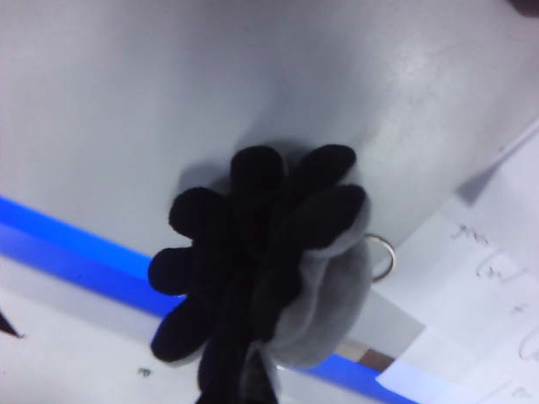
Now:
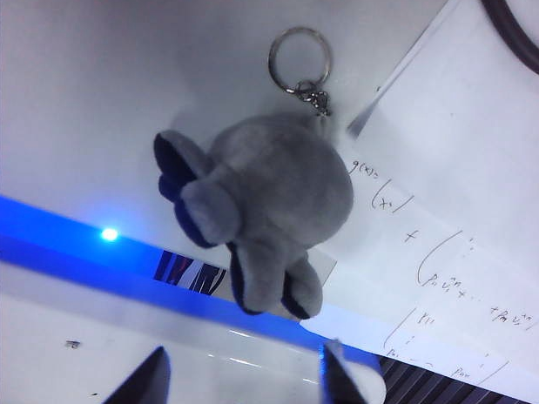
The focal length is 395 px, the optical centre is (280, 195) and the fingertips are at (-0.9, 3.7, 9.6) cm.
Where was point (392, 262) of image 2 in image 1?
[491, 333]
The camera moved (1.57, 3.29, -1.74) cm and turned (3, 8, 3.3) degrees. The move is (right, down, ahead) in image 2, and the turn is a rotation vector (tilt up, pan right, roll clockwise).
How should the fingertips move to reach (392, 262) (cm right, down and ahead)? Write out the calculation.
In image 1: (491, 333)
Lens distortion: small
With the camera's turn undone = (491, 333) rotated by (-3, -8, -3.3) degrees = (435, 337)
Disparity in y = 337 − 262 = 75 px
Pixels from centre = 337 − 195 = 142 px
Depth = (focal length × move down − pixels from centre × move ahead) / disparity = (395 × 3.29 − 142 × (-1.74)) / 75 = (1299.55 − (-247.08)) / 75 = 1546.63 / 75 = 20.6 cm
Right of the camera = (x − centre x) × depth / focal length = (392 − 280) × 20.6 / 395 = 5.8 cm
Down from the camera = (y − centre y) × depth / focal length = (262 − 195) × 20.6 / 395 = 3.5 cm
From the fingertips = (right, down, depth) − fingertips = (5.8, 3.5, 20.6) − (-0.9, 3.7, 9.6) = (6.7, -0.2, 11.0) cm
Would the fingertips close on that exact spot? no
